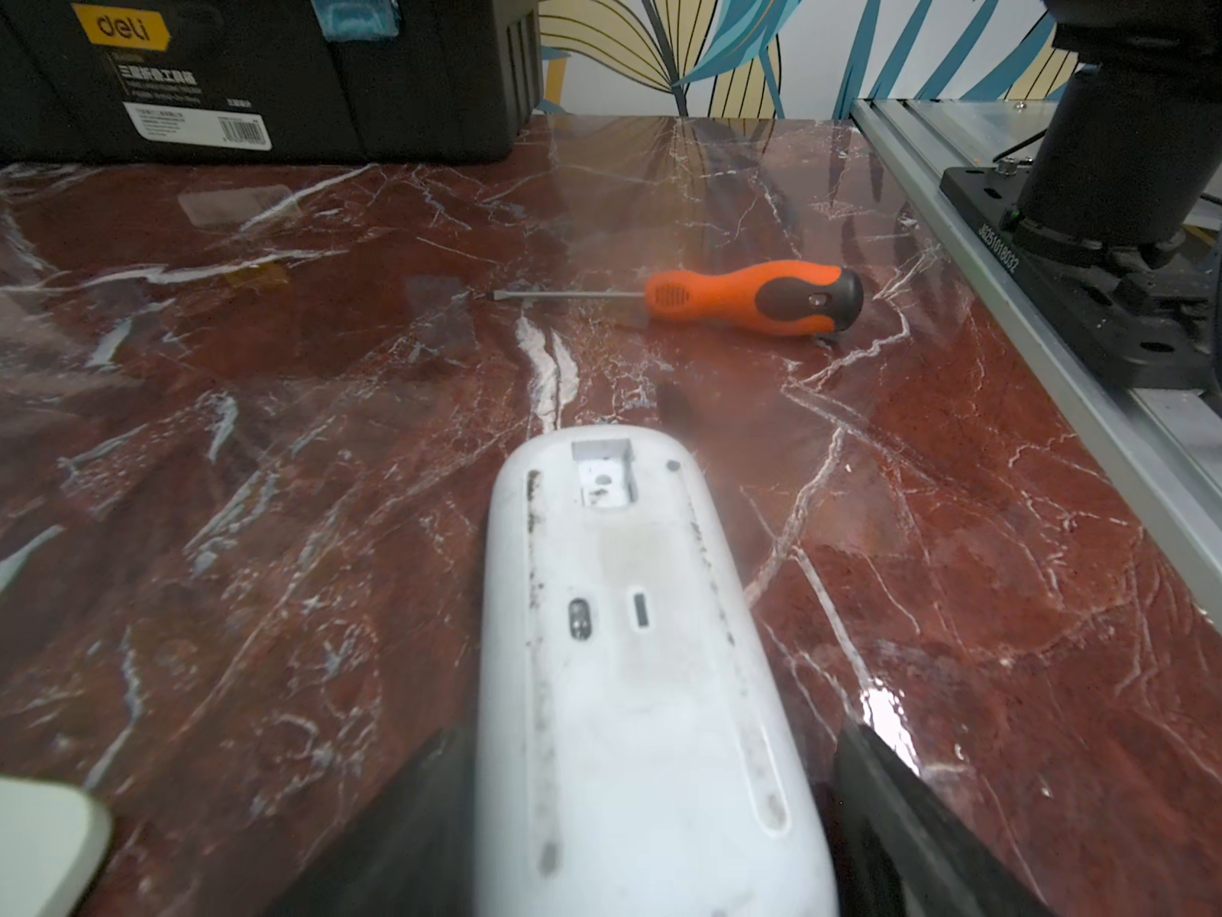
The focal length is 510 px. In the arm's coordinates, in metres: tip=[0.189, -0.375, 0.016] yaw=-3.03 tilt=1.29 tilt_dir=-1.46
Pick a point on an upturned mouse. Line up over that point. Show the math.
Upturned mouse: pixel (625, 605)
Going straight down, the gripper lands at: (650, 744)
Gap right in the picture ≈ -0.004 m
Gap up in the picture ≈ 0.018 m
Picture right, in the arm's axes = (cos(yaw), sin(yaw)) = (cos(-3.03), sin(-3.03)) = (-0.994, -0.111)
Picture up, in the arm's axes = (-sin(yaw), cos(yaw)) = (0.111, -0.994)
Move = gap right * picture right + gap up * picture up = -0.004 * (-0.994, -0.111) + 0.018 * (0.111, -0.994) = (0.006, -0.017) m
New position = tip + move = (0.189, -0.375) + (0.006, -0.017) = (0.195, -0.392) m
Length of the move = sqrt(0.006^2 + (-0.017)^2) = 0.018 m
Already lined up (within 0.02 m)? 0.018 < 0.02, so yes
